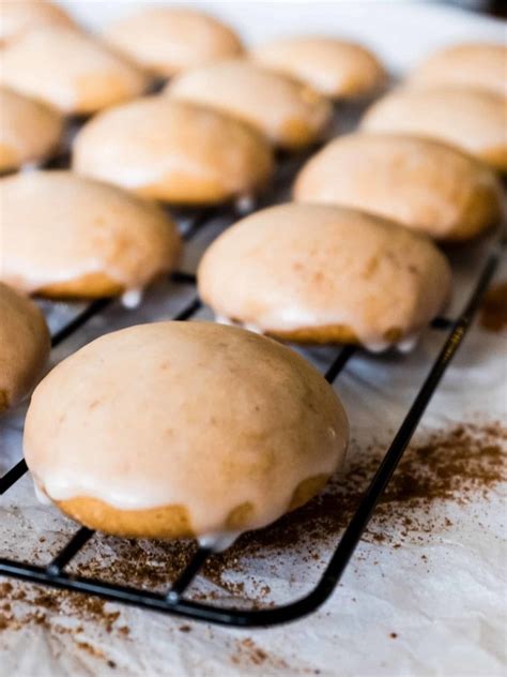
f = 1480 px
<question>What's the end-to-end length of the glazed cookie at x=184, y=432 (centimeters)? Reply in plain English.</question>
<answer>Estimated 6.4 cm.</answer>
